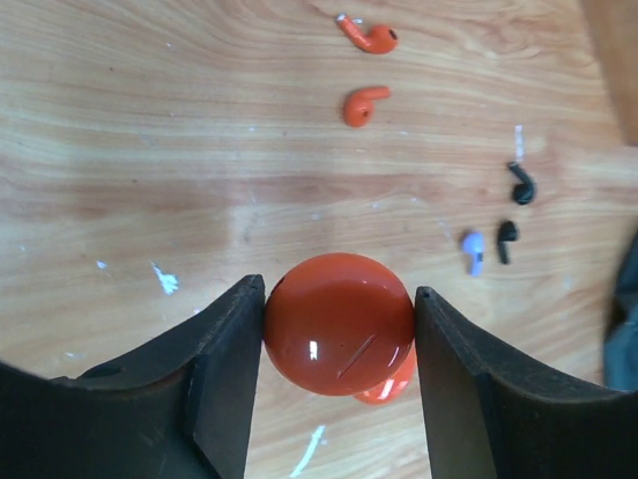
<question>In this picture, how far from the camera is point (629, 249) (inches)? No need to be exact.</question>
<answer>About 17 inches from the camera.</answer>
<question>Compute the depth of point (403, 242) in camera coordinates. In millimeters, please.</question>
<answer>Depth: 276 millimeters.</answer>
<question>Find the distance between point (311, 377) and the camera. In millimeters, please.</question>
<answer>Estimated at 139 millimeters.</answer>
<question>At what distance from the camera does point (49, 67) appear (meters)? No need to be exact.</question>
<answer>Roughly 0.17 meters from the viewpoint.</answer>
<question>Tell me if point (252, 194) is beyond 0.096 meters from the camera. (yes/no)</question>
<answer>yes</answer>
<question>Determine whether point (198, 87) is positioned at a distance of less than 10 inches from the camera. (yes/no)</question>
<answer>yes</answer>
